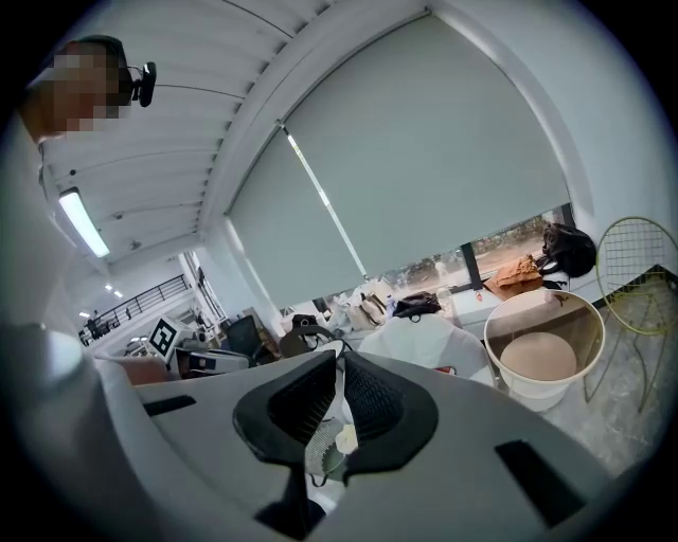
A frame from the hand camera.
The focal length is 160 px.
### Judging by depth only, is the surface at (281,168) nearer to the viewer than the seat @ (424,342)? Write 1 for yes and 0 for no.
0

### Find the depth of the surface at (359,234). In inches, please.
Looks like 50.5 in.

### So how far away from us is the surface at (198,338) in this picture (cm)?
The depth is 23.9 cm.

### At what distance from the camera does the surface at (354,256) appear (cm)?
It's about 139.0 cm away.

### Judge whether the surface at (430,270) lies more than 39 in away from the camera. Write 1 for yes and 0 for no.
1

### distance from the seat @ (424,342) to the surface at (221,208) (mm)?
Estimated: 2936 mm.

